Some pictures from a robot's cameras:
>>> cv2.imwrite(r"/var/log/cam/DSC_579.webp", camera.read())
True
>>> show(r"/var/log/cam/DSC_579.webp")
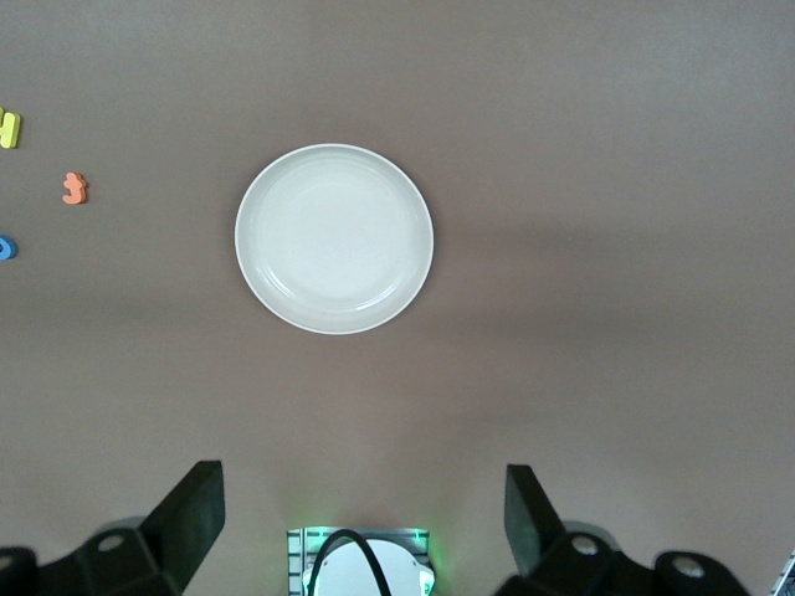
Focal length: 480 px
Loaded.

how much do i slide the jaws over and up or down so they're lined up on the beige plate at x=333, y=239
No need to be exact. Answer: Left by 2 inches, then up by 3 inches
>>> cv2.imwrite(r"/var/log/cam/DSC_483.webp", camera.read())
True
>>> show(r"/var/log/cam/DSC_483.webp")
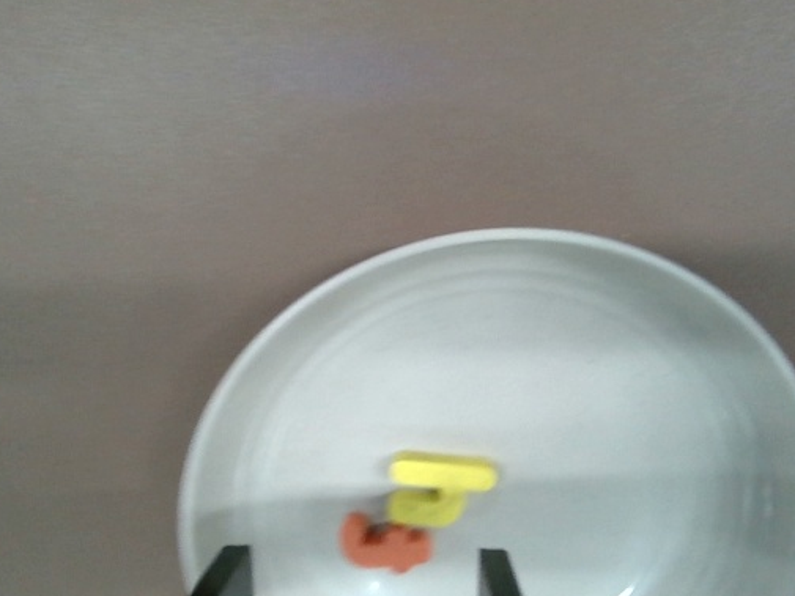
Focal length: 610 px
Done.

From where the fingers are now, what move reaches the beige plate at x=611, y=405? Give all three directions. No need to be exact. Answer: Right by 3 inches, then up by 2 inches, then forward by 1 inch
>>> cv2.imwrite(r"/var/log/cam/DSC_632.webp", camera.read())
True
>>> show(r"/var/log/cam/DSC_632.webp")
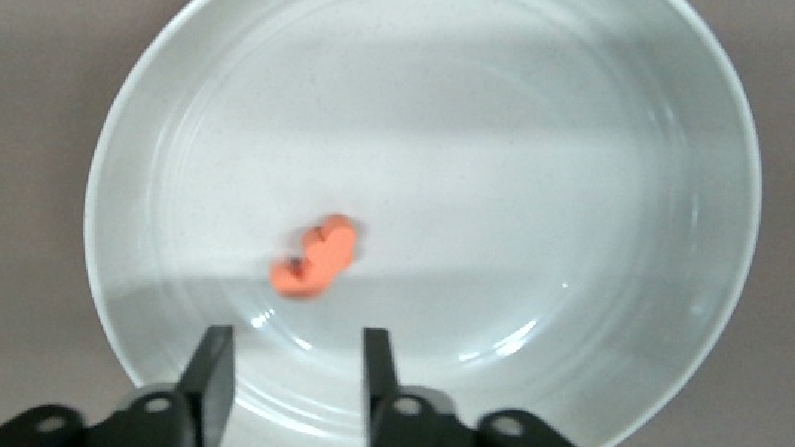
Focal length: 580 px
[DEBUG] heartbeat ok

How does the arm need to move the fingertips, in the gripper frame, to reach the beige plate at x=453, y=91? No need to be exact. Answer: Right by 2 inches, then up by 3 inches, then forward by 1 inch
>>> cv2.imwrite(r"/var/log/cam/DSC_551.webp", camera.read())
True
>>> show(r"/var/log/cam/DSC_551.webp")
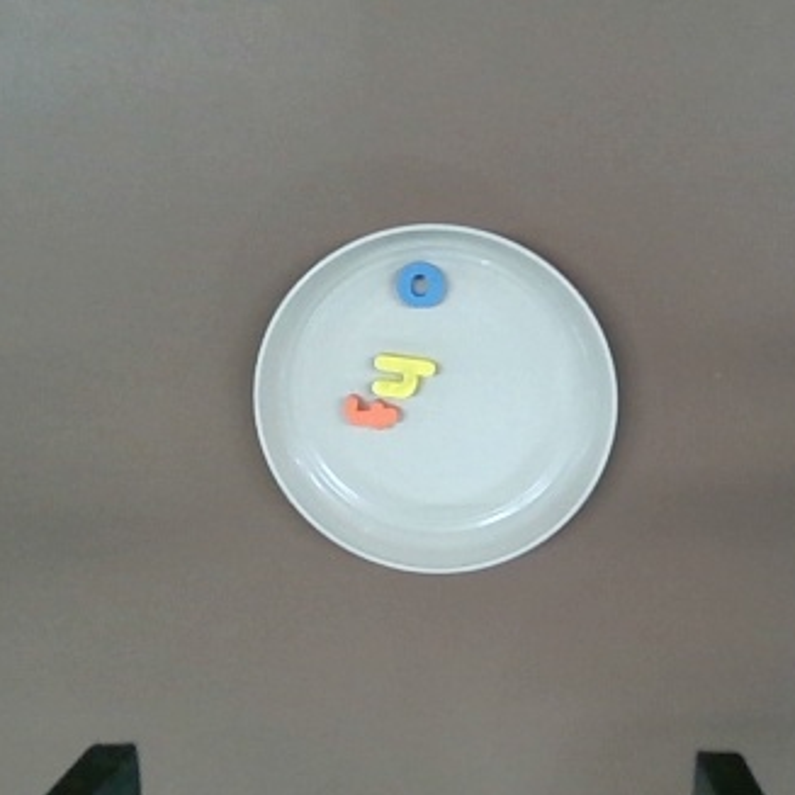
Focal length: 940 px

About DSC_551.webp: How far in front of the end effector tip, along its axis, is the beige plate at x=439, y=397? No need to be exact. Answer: About 15 inches
